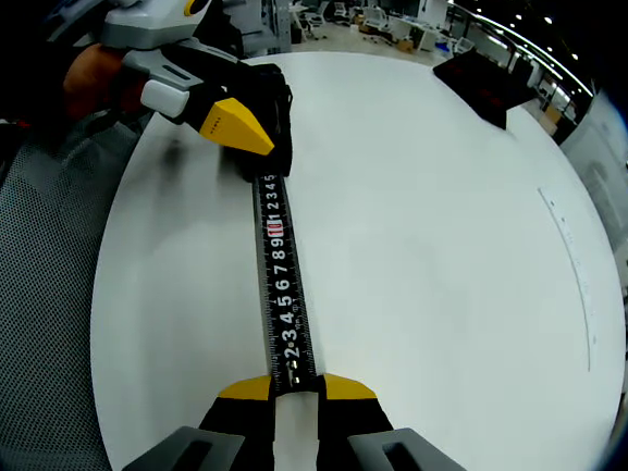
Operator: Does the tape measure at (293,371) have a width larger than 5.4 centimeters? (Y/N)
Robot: N
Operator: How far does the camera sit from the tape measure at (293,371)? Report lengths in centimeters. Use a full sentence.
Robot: Seen from the camera, the tape measure at (293,371) lies at a depth of 10.7 centimeters.
